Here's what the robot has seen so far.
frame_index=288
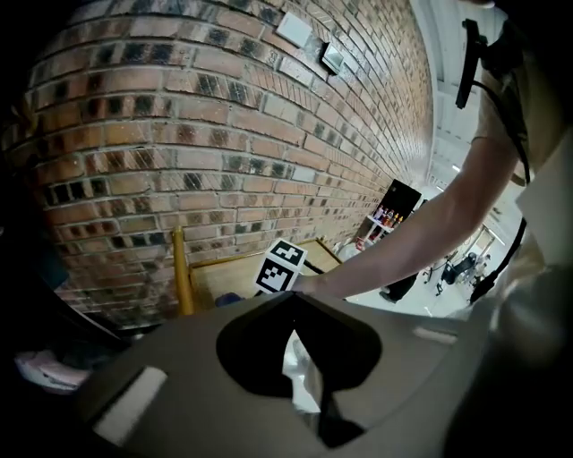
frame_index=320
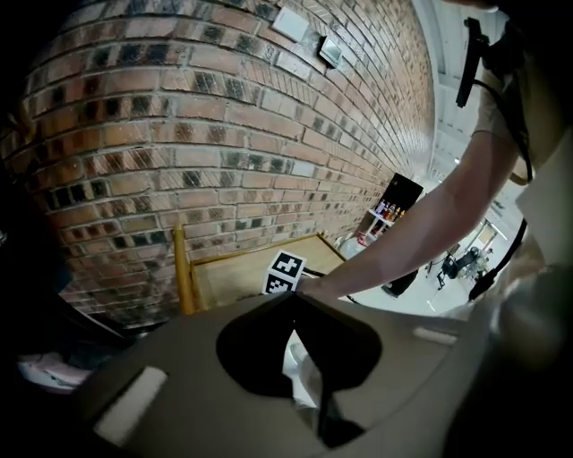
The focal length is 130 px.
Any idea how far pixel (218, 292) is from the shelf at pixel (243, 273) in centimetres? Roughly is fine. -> The distance separating pixel (218, 292) and the shelf at pixel (243, 273) is roughly 10 cm.
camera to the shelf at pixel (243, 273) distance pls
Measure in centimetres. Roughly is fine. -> In this image, the depth of the shelf at pixel (243, 273) is roughly 44 cm.
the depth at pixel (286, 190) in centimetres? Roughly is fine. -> Seen from the camera, pixel (286, 190) lies at a depth of 53 cm.
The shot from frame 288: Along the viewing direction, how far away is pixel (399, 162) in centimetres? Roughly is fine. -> From the lens, pixel (399, 162) is about 106 cm away.
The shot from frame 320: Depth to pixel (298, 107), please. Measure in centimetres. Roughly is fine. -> Pixel (298, 107) lies at roughly 33 cm from the camera.
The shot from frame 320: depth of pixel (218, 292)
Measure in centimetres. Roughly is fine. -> From the lens, pixel (218, 292) is about 36 cm away.
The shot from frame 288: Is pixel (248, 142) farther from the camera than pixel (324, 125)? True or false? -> false
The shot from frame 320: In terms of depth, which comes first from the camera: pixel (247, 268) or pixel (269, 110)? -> Of the two, pixel (247, 268) and pixel (269, 110), the one nearest the camera is pixel (269, 110).
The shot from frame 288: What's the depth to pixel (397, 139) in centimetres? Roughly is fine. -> Pixel (397, 139) appears at a camera distance of 79 cm.
